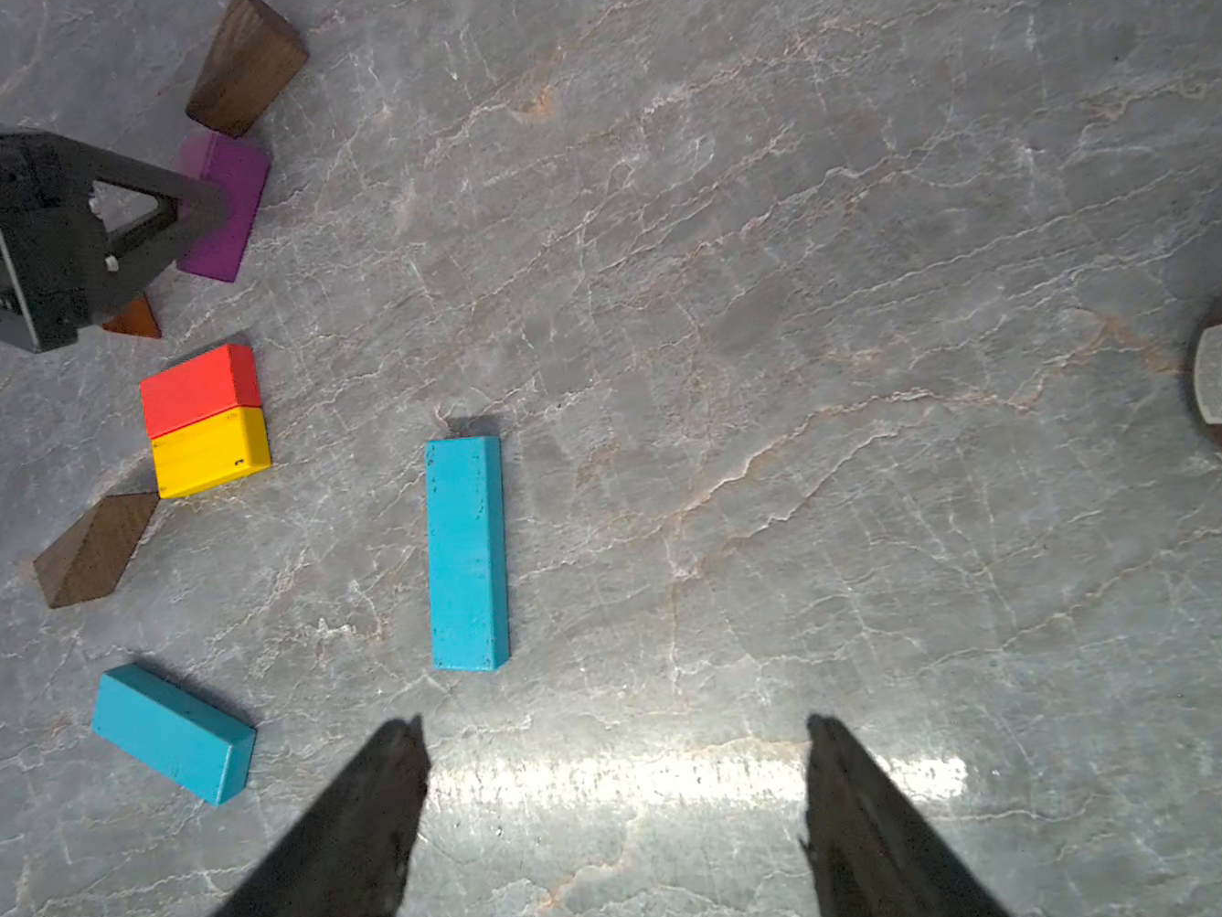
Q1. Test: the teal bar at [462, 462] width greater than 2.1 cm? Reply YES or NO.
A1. YES

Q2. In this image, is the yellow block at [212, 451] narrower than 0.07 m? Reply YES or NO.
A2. YES

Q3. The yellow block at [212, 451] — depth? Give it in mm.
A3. 298 mm

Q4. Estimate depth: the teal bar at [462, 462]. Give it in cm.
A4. 26.0 cm

